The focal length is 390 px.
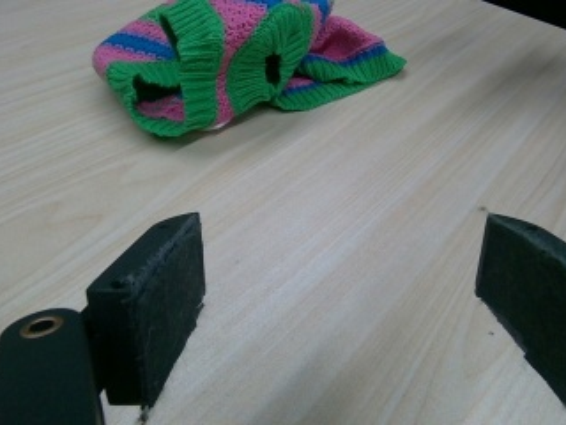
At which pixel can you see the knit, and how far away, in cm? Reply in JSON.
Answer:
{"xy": [234, 62], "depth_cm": 20.9}

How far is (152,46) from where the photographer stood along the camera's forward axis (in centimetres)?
23.9

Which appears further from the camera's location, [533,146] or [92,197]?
[533,146]

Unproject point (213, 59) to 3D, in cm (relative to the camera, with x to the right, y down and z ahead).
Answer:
(-3.6, -7.9, 20.1)

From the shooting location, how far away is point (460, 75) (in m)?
0.30

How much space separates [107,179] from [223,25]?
100mm

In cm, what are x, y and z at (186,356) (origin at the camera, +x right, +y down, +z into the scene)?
(-3.6, 5.5, 14.8)

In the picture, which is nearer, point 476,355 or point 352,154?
point 476,355

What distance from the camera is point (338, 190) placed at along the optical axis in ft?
0.68

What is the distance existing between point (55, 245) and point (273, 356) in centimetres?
11.1

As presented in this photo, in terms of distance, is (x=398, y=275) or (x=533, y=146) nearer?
(x=398, y=275)

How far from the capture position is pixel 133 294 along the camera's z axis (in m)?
0.07

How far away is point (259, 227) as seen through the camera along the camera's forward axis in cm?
19.0

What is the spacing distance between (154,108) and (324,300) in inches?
6.05

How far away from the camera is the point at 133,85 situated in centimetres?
21.9

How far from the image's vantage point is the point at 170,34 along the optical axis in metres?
0.21

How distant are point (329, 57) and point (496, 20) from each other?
21.9 centimetres

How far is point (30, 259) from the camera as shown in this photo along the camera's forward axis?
0.17 metres
